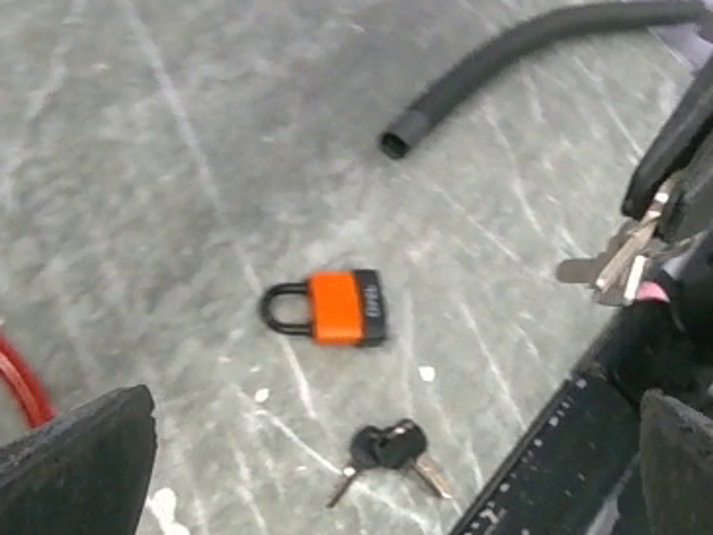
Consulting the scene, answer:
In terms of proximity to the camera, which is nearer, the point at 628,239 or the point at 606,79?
the point at 628,239

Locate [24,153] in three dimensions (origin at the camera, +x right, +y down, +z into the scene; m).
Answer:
(-0.185, -0.063, 0.492)

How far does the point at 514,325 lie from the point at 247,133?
0.215m

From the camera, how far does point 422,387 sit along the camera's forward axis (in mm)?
517

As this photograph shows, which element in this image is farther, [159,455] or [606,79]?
[606,79]

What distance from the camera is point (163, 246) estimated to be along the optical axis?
49.7 cm

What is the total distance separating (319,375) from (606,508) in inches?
8.05

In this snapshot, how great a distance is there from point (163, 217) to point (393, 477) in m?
0.202

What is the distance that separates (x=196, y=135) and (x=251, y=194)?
0.049 meters

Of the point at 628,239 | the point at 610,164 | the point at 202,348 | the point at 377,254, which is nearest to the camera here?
the point at 628,239

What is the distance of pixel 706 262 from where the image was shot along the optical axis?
0.603 metres

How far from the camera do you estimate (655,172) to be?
177 millimetres

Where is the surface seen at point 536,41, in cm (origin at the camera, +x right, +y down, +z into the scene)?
(14.3, -17.8, 66.5)

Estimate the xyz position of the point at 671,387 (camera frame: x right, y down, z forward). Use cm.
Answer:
(22.3, 8.5, 57.7)

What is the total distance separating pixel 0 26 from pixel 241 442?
28.5cm

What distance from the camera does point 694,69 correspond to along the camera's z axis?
760 mm

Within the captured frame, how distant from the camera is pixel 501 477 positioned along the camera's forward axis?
50.8cm

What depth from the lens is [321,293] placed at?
499 mm

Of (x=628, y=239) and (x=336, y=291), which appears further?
(x=336, y=291)

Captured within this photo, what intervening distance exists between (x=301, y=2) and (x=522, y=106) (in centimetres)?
18.3

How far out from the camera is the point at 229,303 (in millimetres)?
496

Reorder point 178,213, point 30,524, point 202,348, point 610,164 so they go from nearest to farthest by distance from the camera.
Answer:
point 30,524, point 202,348, point 178,213, point 610,164

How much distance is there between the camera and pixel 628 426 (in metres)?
0.558
